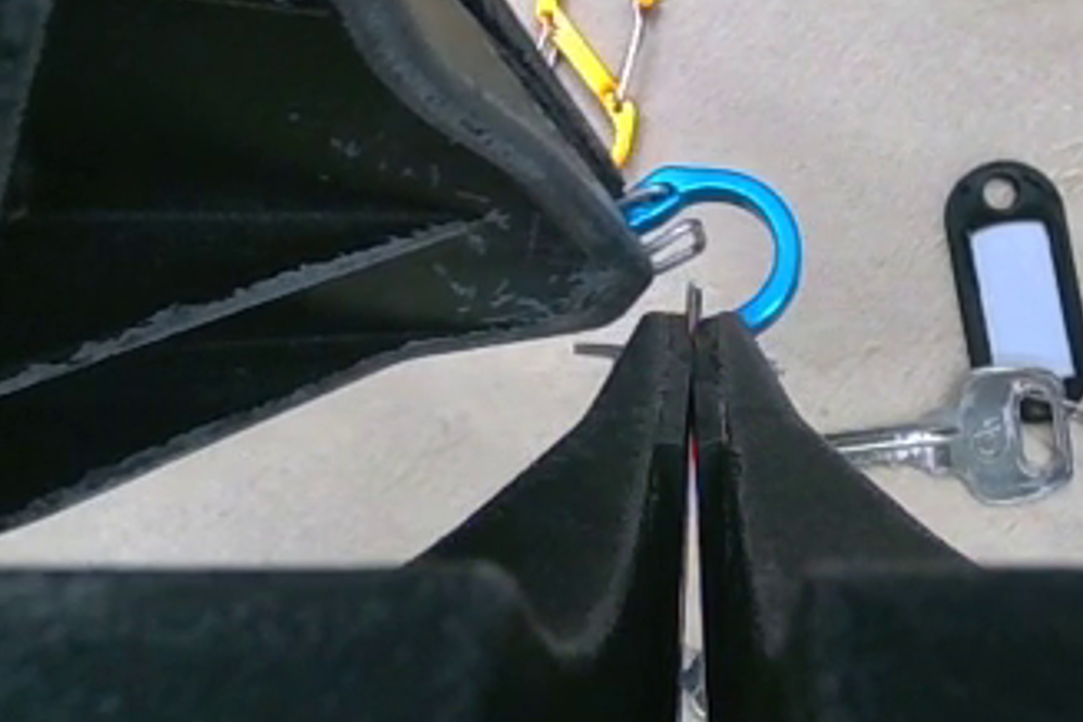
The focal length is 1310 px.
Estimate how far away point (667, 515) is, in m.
0.089
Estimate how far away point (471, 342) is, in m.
0.139
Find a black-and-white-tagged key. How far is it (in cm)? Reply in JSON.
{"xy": [1005, 223], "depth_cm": 24.3}
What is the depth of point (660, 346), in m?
0.129
